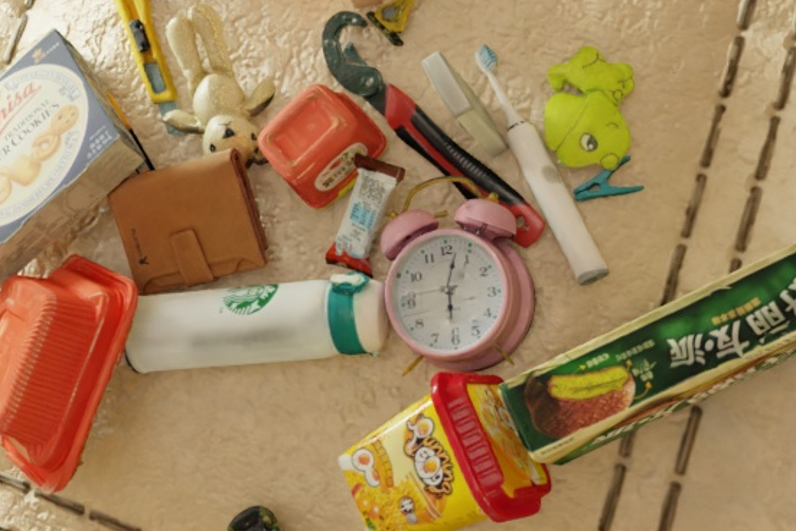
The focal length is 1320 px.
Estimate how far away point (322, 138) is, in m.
1.08
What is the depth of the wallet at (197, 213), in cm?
114.9
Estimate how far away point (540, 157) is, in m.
1.07
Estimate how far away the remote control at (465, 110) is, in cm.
105.6
